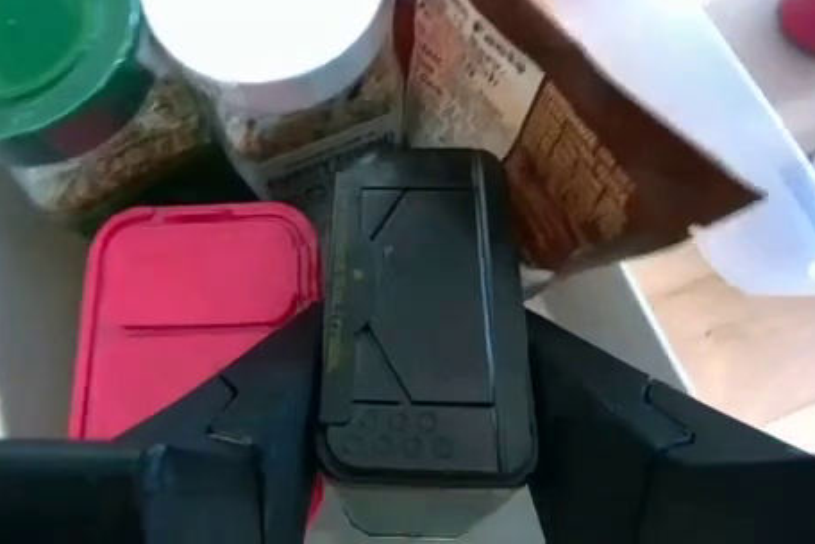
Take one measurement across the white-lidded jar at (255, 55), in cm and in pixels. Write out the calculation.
Real span ≈ 3.8 cm
Endpoints: (177, 64), (390, 40)
Apparent span = √((390 − 177)² + (64 − 40)²) = 214 px
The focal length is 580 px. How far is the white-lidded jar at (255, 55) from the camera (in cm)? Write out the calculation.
Distance = focal length × real span / apparent span = 580 × 3.8 / 214 = 10.3 cm
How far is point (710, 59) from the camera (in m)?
0.148
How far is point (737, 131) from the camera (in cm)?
15.0
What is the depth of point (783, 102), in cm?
20.8
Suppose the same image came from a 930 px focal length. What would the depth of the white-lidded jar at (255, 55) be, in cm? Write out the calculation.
Distance = focal length × real span / apparent span = 930 × 3.8 / 214 = 16.5 cm
